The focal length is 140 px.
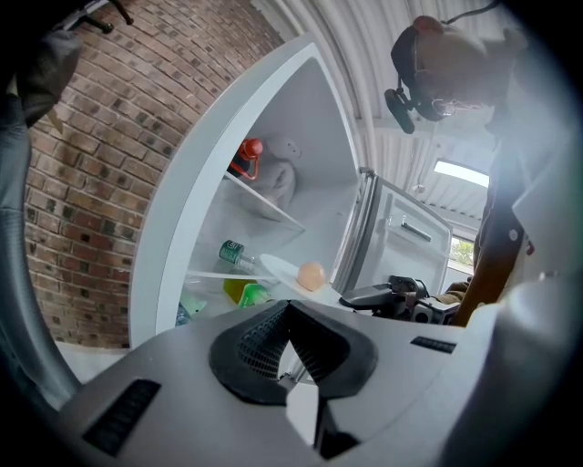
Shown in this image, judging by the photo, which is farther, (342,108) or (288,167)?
(288,167)

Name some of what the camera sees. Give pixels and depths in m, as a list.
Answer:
- plate (275, 267): 0.180 m
- egg (311, 275): 0.191 m

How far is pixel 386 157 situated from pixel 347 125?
6.691ft

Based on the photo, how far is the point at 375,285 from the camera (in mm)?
187

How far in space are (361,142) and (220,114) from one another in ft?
6.32

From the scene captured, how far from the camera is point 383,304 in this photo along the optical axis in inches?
6.44

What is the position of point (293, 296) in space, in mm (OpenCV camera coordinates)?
(14, 233, 477)

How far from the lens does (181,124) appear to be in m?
0.39

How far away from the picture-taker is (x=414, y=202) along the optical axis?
0.41m

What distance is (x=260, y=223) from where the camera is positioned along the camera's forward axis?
25.63 inches

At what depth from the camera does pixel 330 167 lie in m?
0.43

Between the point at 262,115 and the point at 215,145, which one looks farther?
the point at 262,115

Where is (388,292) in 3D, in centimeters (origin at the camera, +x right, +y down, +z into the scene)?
(14.4, 8.6, 16.7)

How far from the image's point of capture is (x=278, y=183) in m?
0.49

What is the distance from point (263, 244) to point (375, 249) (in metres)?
0.45

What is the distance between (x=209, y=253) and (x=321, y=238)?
44.3cm

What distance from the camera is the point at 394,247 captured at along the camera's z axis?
1.290ft

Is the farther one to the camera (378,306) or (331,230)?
(331,230)
